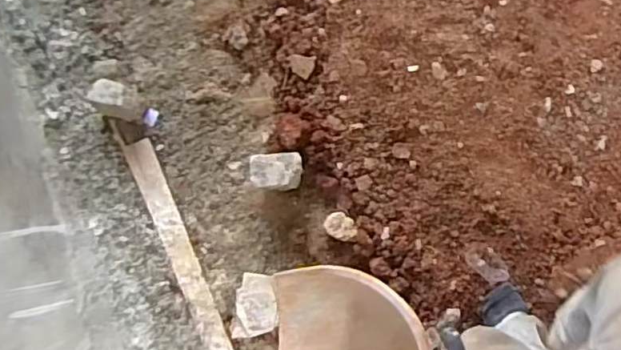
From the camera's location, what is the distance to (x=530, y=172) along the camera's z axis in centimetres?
123.3

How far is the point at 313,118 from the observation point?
138.7 centimetres

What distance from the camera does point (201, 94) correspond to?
1.495 meters

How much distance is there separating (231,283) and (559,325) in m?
0.750

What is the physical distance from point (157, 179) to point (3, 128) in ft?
1.006

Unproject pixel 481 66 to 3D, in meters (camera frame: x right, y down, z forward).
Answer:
(0.379, -0.240, 1.264)

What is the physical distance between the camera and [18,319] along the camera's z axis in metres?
1.204

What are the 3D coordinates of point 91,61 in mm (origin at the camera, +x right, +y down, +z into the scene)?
(-475, -262, 1541)

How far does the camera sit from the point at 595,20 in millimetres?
1193

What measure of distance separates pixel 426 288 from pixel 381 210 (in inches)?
7.95

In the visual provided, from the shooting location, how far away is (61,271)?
1341mm

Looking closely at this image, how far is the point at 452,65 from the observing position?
4.208ft

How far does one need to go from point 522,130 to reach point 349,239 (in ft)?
1.497

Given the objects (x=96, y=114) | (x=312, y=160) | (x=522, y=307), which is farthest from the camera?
(x=96, y=114)

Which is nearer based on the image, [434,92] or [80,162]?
[434,92]

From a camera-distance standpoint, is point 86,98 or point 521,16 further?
point 86,98

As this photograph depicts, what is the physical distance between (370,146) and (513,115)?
0.328 m

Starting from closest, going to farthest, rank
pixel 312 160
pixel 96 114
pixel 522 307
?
pixel 522 307
pixel 312 160
pixel 96 114

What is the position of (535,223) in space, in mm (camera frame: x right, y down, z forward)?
(493, 107, 1227)

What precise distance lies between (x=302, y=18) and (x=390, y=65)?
9.26 inches

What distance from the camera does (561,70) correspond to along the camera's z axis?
120.6 cm

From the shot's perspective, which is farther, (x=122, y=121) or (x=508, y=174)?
(x=122, y=121)

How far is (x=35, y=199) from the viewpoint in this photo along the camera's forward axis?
4.441 feet
